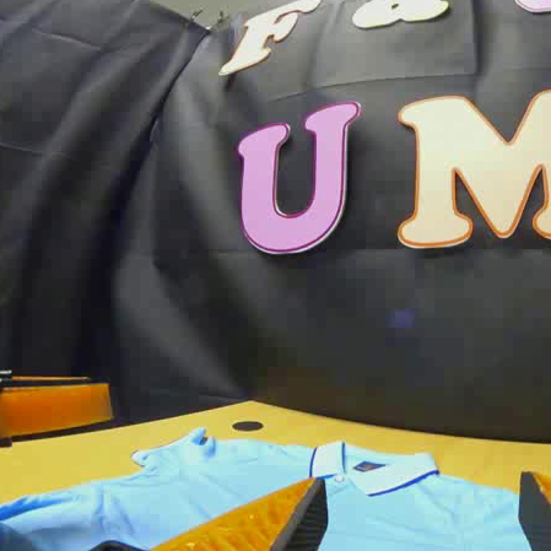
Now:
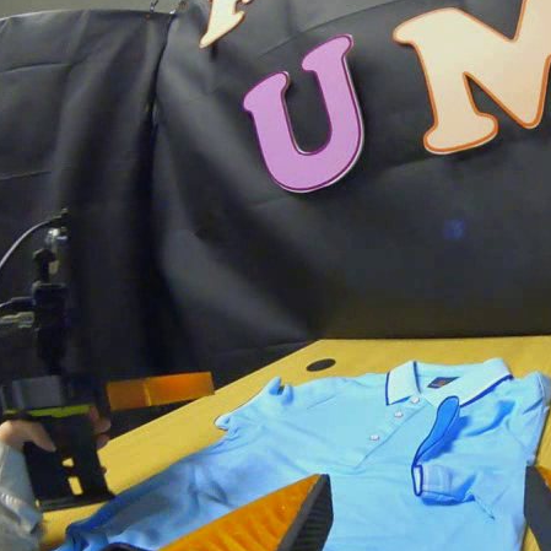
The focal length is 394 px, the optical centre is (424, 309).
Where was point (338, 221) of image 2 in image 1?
[296, 290]
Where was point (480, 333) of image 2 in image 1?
[411, 426]
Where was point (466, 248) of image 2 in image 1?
[414, 341]
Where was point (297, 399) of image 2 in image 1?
[220, 453]
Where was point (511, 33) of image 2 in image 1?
[509, 135]
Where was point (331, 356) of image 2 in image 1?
[260, 420]
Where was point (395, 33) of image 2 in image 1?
[401, 112]
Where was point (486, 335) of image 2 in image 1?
[417, 430]
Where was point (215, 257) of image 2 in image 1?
[167, 293]
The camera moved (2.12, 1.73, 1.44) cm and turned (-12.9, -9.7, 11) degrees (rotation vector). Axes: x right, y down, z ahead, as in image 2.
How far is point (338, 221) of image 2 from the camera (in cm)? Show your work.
In image 1: (296, 290)
Lens distortion: too large to triangulate
Depth ~ 69.4 cm
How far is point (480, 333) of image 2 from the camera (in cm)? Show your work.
In image 1: (411, 426)
Lens distortion: too large to triangulate
Depth ~ 67.2 cm
